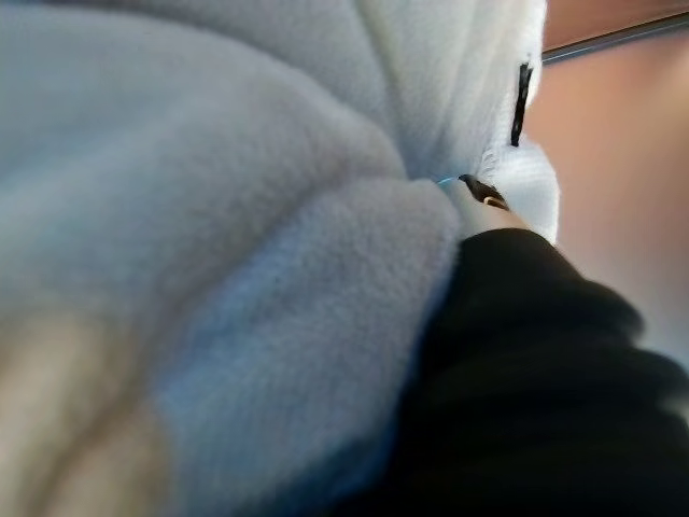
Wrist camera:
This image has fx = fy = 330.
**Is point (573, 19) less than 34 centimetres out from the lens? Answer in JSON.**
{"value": false}

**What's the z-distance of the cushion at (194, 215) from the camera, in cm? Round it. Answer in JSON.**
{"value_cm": 5}

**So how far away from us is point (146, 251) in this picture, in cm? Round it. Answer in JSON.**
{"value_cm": 5}

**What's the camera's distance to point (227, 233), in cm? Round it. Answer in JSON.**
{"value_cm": 5}

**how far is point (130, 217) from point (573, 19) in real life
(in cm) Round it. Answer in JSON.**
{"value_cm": 105}

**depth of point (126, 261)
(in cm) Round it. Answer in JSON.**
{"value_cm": 5}

